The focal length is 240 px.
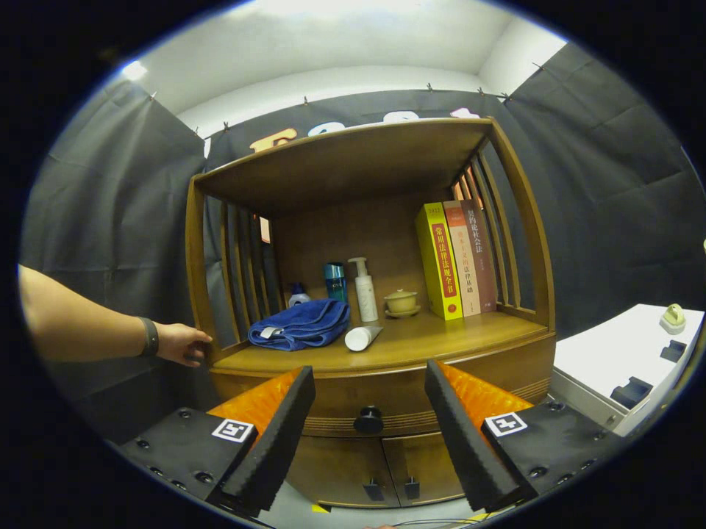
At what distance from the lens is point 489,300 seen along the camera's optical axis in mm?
448

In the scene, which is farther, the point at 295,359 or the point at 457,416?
the point at 295,359

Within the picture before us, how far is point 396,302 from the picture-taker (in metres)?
0.572

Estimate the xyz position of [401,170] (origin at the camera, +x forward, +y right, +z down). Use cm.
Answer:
(51.3, 11.0, -25.1)

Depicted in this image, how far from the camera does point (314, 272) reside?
27.37 inches

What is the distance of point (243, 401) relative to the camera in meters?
0.092

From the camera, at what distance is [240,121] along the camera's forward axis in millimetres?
1367

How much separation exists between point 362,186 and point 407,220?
171 mm

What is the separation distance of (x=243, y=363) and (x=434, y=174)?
0.629 m

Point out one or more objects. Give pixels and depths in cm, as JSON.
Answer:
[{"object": "small blue-capped bottle", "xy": [297, 294], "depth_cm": 65.2}, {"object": "round dark knob", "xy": [368, 420], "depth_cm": 24.9}, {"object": "white pump bottle", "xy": [364, 289], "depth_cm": 62.0}, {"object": "countertop", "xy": [434, 335], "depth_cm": 37.6}, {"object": "lidded cup", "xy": [401, 301], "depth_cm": 56.6}, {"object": "white tube", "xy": [362, 337], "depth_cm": 35.5}]

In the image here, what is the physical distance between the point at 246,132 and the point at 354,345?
1.720m

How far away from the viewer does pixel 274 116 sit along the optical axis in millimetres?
1298

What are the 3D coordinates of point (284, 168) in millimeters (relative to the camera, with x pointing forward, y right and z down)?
(440, -140, -223)

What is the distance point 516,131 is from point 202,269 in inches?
65.10

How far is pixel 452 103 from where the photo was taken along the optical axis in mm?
1087

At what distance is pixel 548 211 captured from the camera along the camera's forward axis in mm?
874

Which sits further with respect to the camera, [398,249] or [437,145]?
[398,249]

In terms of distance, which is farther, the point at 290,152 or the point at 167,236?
the point at 167,236
